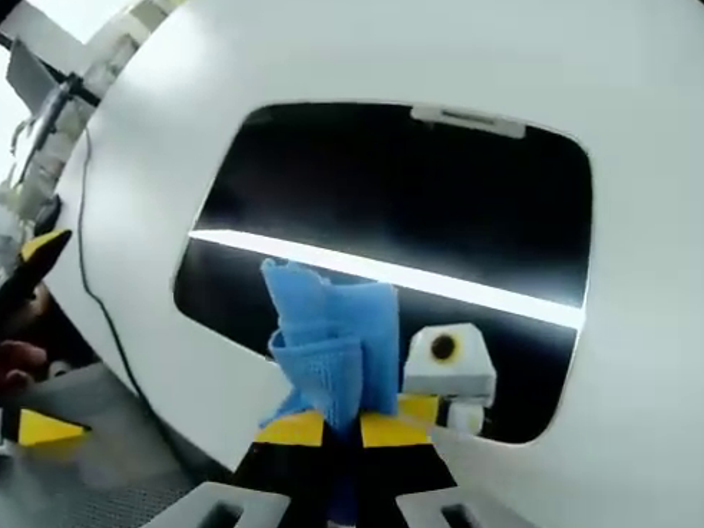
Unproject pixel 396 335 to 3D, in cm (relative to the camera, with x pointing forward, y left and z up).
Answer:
(10.4, -1.6, -2.5)

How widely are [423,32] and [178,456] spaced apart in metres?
0.364

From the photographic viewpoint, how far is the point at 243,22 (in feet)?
0.939

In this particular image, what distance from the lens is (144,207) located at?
0.740 ft

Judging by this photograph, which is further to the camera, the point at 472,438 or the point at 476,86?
the point at 476,86

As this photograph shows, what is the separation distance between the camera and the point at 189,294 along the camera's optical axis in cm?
17.6

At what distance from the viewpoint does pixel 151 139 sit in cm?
25.9

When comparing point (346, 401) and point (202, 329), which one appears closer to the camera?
point (346, 401)

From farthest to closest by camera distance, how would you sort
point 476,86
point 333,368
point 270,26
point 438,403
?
point 270,26 → point 476,86 → point 438,403 → point 333,368

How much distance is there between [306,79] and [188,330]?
0.668ft

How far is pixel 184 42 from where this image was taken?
339 millimetres

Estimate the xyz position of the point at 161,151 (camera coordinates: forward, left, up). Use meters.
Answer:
(0.243, 0.186, 0.115)

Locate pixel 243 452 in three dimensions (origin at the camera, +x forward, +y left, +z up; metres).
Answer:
(0.140, 0.060, -0.107)

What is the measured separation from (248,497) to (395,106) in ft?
0.645

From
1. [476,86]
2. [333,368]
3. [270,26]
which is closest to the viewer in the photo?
[333,368]

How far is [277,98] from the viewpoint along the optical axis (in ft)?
0.678

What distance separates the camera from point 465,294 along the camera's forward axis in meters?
0.128

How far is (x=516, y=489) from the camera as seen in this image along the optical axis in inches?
3.84

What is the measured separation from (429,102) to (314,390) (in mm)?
171

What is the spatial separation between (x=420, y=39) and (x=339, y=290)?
0.688 feet

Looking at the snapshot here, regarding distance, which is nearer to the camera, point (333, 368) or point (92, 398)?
point (333, 368)

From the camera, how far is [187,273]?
0.596ft

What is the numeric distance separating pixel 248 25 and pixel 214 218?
11.39 inches
